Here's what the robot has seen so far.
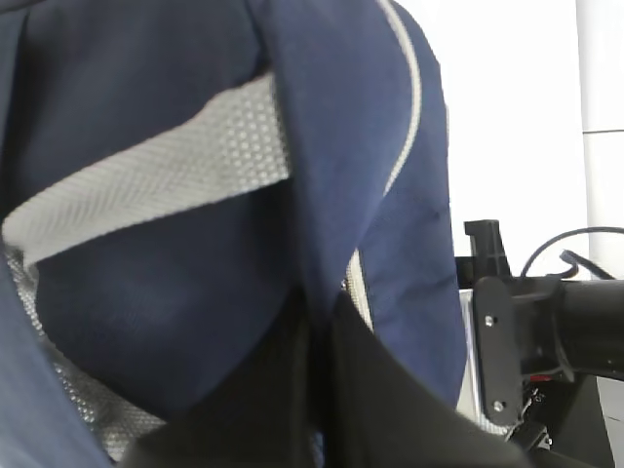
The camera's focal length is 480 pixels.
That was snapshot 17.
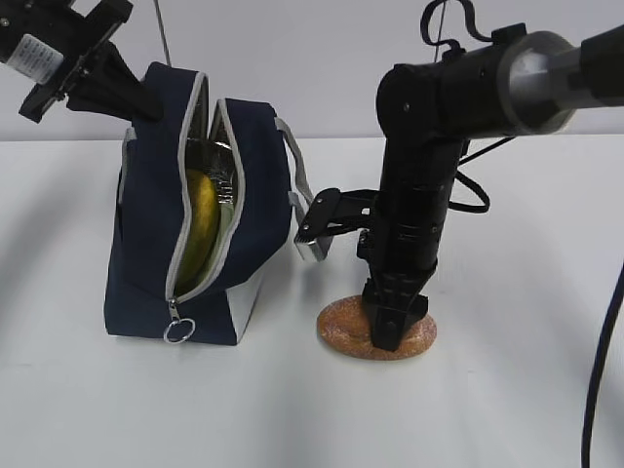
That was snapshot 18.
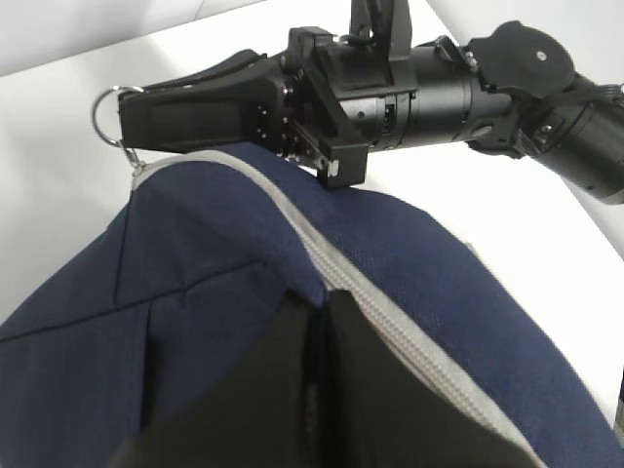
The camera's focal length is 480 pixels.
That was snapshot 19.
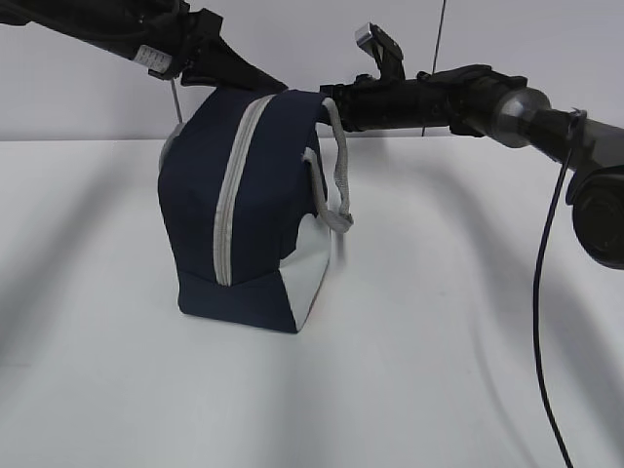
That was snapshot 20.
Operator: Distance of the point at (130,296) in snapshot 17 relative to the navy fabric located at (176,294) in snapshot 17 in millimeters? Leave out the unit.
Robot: 12
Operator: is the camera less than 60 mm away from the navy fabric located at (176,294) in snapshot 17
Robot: Nope
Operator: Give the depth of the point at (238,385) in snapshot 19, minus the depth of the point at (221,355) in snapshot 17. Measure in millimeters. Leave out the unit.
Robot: -52
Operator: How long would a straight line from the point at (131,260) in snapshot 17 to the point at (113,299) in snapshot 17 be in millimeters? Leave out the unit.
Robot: 11
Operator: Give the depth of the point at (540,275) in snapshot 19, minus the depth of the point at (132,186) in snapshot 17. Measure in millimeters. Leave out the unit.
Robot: 469
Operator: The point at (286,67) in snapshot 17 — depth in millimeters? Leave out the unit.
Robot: 97
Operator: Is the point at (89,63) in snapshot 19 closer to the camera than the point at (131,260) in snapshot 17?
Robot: Nope
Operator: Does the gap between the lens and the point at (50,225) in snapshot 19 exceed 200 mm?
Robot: Yep
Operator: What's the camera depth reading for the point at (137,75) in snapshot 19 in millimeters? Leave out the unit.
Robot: 381
